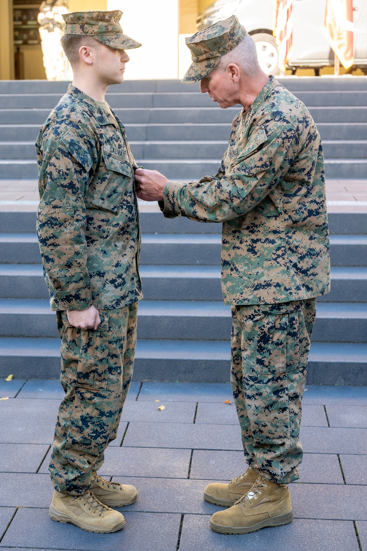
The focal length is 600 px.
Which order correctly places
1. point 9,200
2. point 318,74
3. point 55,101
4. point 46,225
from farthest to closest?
point 318,74
point 55,101
point 9,200
point 46,225

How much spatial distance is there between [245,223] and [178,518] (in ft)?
4.32

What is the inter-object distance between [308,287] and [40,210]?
1.12 meters

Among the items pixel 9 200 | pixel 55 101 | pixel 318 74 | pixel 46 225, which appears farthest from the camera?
pixel 318 74

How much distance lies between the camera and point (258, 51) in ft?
32.9

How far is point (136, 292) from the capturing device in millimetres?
2564

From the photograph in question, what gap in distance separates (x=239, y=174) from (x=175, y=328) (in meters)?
2.20

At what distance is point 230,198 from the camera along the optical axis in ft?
7.64

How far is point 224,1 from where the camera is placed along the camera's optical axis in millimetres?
10336

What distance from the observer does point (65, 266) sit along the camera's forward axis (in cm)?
228

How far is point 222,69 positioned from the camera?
2.37 meters

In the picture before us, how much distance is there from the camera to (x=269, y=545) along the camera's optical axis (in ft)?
8.14

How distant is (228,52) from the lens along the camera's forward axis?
2.34 metres

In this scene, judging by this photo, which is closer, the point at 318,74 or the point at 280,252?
the point at 280,252

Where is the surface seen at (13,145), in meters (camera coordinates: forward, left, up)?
(7.09, 2.01, 1.53)

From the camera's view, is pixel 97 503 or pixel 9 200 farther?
pixel 9 200

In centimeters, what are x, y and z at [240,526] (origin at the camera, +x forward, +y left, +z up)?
(257, -24, -107)

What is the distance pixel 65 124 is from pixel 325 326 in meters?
2.68

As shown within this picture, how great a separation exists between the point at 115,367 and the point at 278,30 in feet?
26.5

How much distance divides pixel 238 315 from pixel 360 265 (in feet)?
8.35

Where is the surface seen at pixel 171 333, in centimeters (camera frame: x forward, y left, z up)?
(437, 8, -42)

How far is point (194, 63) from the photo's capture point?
7.93 feet

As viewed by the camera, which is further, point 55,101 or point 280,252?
point 55,101
